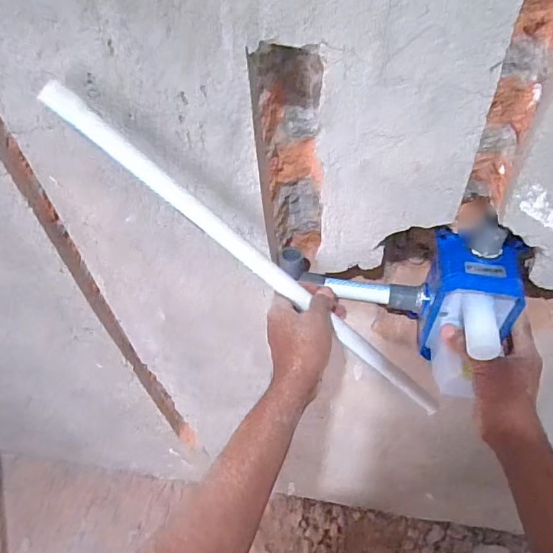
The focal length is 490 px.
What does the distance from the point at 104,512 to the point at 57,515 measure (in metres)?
0.145

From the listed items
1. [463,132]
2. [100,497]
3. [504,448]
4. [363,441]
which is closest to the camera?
[463,132]

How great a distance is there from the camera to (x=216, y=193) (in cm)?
49.3

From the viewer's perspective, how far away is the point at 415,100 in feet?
1.236

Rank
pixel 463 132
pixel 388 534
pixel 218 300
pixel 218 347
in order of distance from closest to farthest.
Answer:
pixel 463 132
pixel 218 300
pixel 218 347
pixel 388 534

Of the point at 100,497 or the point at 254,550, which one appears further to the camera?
the point at 100,497

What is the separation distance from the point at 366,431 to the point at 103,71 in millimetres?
743

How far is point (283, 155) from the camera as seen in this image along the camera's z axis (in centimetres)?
50.6

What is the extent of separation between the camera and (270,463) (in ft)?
1.409

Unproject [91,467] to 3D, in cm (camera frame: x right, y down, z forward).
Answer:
(-56.4, 58.2, 149.3)

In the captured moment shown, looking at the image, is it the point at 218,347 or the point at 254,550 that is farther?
the point at 254,550

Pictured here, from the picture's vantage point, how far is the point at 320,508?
4.411 feet

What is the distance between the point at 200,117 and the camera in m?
0.426

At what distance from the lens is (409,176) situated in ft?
1.428

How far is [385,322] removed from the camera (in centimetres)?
65.4

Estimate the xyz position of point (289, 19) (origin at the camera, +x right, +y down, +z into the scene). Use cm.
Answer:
(0.9, -18.1, 34.6)

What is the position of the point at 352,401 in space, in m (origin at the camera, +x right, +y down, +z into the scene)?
(0.126, 0.207, 0.815)

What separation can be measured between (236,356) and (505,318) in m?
0.404

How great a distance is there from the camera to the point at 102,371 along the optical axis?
0.911m

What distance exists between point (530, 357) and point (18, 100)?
54.5cm

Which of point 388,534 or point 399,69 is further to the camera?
point 388,534

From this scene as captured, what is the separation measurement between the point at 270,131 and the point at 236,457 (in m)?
0.296

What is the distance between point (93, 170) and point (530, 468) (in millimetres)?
498
